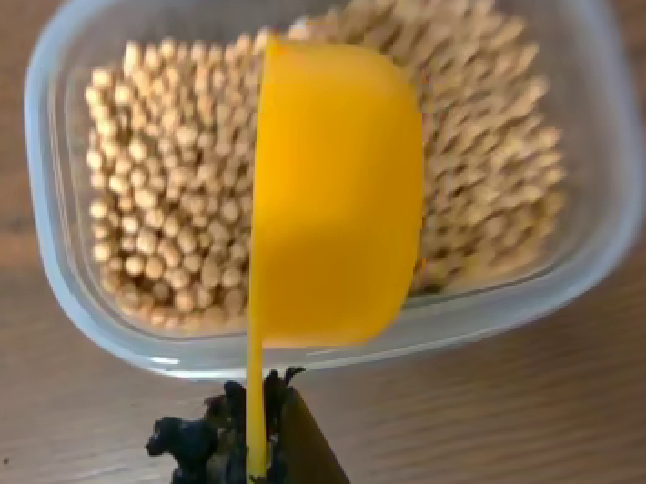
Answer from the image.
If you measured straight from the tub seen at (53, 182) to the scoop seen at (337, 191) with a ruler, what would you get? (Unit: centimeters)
9.1

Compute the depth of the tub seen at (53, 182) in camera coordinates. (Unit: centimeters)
15.2

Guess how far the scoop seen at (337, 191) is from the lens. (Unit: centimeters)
10.1

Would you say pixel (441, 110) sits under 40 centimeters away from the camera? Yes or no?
Yes

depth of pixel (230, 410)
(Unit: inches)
3.3

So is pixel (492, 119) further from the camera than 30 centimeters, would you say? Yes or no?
No

